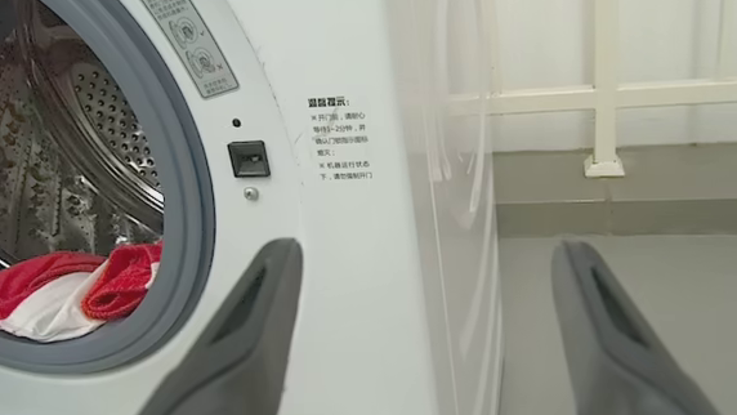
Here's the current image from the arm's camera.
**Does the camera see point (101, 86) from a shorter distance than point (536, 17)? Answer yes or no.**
yes

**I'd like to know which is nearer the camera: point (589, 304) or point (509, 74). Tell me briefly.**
Closer: point (589, 304)

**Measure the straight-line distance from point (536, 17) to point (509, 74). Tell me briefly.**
About 0.13 metres.

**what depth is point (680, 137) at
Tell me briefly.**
Roughly 1.38 metres from the viewpoint.

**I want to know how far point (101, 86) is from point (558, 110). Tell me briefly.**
approx 0.87 metres

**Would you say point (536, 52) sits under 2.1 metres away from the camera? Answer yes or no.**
yes

